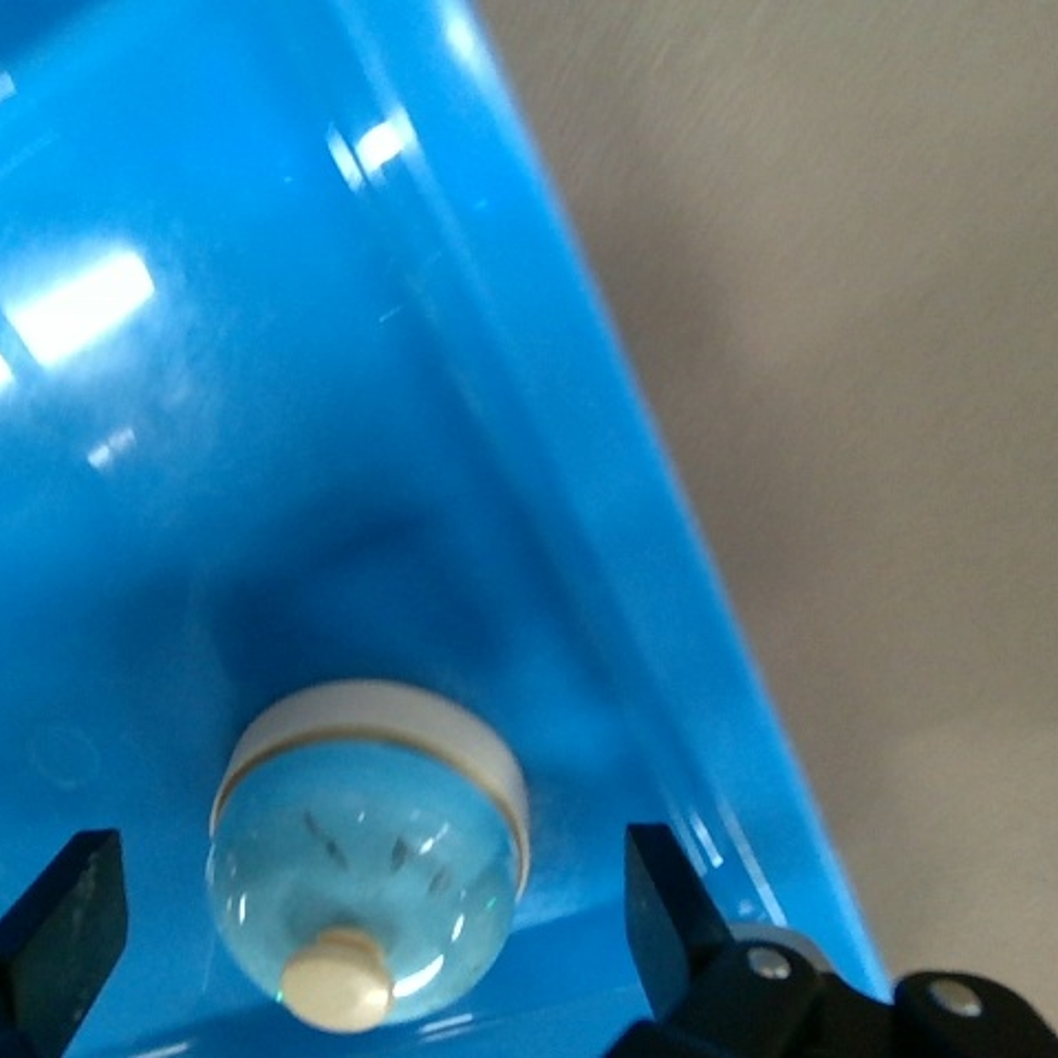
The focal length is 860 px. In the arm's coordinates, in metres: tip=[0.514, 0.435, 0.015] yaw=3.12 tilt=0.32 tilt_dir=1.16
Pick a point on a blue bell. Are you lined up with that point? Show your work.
Blue bell: pixel (362, 849)
Going straight down, the gripper lands at: (374, 843)
Error right in the image ≈ 0.001 m
Error up in the image ≈ 0.013 m
Image right, in the arm's axes = (cos(yaw), sin(yaw)) = (cos(3.12), sin(3.12)) = (-1.000, 0.022)
Image up, in the arm's axes = (-sin(yaw), cos(yaw)) = (-0.022, -1.000)
Move = error right × image right + error up × image up = 0.001 × (-1.000, 0.022) + 0.013 × (-0.022, -1.000) = (-0.001, -0.013) m
Goal = tip + move = (0.514, 0.435) + (-0.001, -0.013) = (0.513, 0.422) m
Distance to move = √((-0.001)² + (-0.013)²) = 0.013 m
Lined up (within 0.02 m)? 0.013 < 0.02, so yes
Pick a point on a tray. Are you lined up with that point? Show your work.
Tray: pixel (51, 554)
Going straight down, the gripper lands at: (374, 843)
Error right in the image ≈ -0.063 m
Error up in the image ≈ 0.053 m
Image right, in the arm's axes = (cos(yaw), sin(yaw)) = (cos(3.12), sin(3.12)) = (-1.000, 0.022)
Image up, in the arm's axes = (-sin(yaw), cos(yaw)) = (-0.022, -1.000)
Move = error right × image right + error up × image up = -0.063 × (-1.000, 0.022) + 0.053 × (-0.022, -1.000) = (0.062, -0.054) m
Goal = tip + move = (0.514, 0.435) + (0.062, -0.054) = (0.576, 0.381) m
Distance to move = √(0.062² + (-0.054)²) = 0.082 m
Lined up (within 0.02 m)? 0.082 ≥ 0.02, so no
